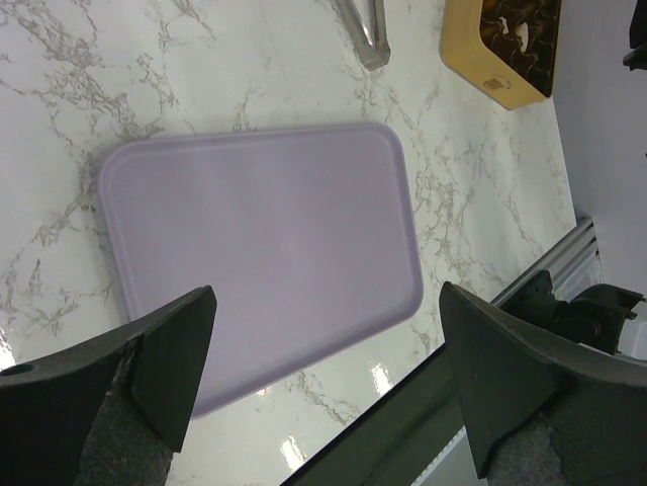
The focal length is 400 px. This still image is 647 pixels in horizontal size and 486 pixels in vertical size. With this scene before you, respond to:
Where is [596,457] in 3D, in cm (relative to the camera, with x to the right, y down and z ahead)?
(4.4, 3.5, 6.5)

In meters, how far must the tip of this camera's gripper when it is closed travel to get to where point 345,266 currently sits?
0.26

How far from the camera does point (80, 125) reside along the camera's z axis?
0.28 metres

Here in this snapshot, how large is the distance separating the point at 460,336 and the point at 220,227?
253 millimetres

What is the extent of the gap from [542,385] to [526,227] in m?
0.61

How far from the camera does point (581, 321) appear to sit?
49.6cm

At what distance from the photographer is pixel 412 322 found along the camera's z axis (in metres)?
0.48

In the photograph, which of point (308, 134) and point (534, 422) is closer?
point (534, 422)

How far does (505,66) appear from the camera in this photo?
19.03 inches

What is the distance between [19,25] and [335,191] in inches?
10.69

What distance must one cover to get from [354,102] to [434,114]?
129mm

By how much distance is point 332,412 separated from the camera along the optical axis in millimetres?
408

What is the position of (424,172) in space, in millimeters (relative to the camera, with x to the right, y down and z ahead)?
(116, -87, 486)

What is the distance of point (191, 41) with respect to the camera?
12.77 inches

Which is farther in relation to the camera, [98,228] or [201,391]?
[201,391]

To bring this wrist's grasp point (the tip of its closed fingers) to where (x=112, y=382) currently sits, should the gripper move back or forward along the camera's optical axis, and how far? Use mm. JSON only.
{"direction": "back", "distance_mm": 70}

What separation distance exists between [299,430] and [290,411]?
2.3 cm

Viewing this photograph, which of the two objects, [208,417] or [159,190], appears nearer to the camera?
[159,190]

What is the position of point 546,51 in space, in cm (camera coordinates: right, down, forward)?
(31.1, -27.6, 56.1)

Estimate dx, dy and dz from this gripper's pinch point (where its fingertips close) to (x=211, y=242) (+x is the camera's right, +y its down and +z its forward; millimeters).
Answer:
(-97, -20, 183)

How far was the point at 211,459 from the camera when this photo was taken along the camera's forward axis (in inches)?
13.21

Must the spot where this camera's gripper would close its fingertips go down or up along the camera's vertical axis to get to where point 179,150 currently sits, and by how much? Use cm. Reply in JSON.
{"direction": "up", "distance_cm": 9.3}

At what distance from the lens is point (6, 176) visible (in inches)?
10.09

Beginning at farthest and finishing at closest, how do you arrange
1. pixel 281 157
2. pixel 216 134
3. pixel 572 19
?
pixel 572 19 → pixel 281 157 → pixel 216 134

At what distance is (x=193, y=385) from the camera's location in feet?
0.41

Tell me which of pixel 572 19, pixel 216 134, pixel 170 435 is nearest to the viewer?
pixel 170 435

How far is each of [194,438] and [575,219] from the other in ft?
2.50
